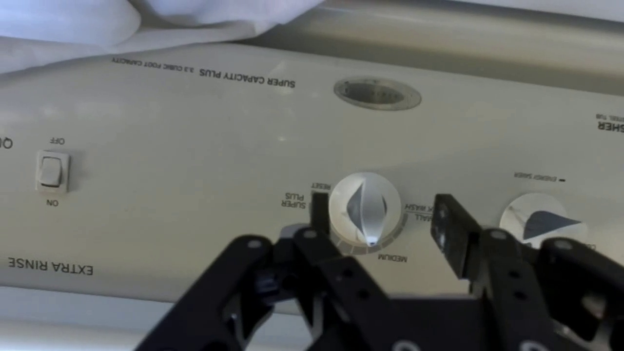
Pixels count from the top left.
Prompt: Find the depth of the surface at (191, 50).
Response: 19.7 centimeters

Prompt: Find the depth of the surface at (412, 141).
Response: 20.2 centimeters

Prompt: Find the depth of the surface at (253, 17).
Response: 19.2 centimeters

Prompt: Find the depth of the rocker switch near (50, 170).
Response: 19.0 centimeters

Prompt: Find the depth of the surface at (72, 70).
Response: 19.1 centimeters

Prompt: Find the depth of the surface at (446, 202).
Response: 15.3 centimeters

